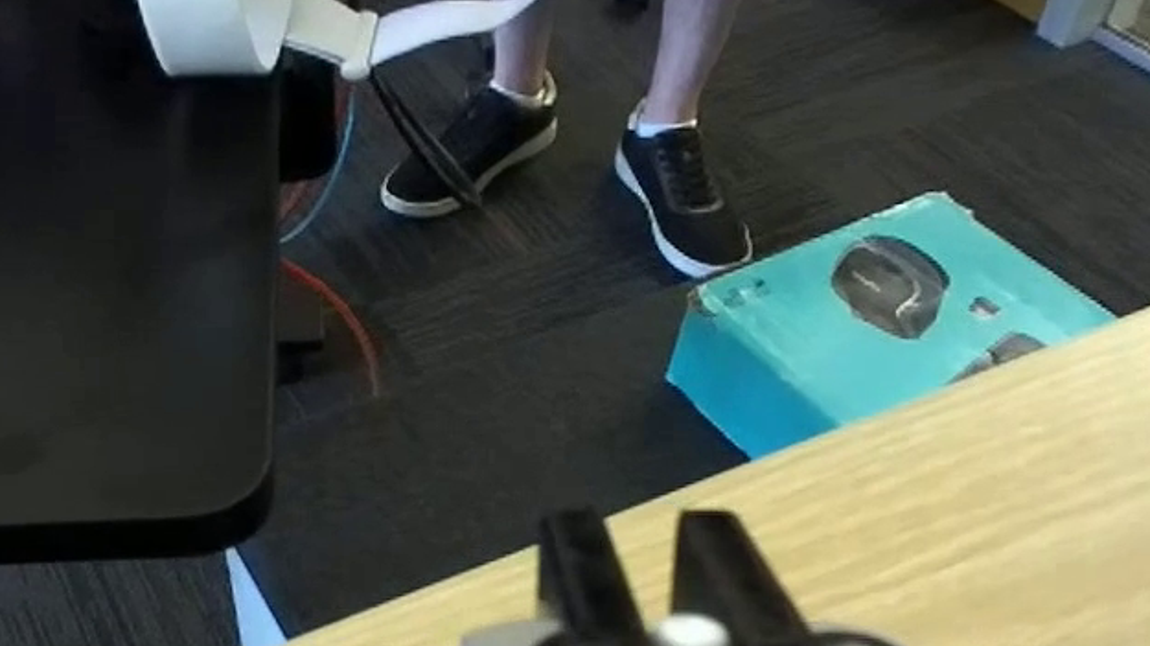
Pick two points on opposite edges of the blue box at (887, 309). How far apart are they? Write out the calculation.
Actual size ≈ 17.8 cm
Opposite edges: (679, 388), (1027, 256)
Apparent size = sqrt((1027 - 679)^2 + (388 - 256)^2) = 372 px
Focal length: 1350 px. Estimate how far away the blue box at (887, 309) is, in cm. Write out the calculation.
Depth = focal length * actual size / apparent size = 1350 * 17.8 / 372 = 64.6 cm
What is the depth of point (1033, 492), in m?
0.34
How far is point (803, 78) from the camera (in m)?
1.91
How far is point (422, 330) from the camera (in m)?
1.53
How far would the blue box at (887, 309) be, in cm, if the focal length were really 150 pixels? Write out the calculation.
Depth = focal length * actual size / apparent size = 150 * 17.8 / 372 = 7.2 cm
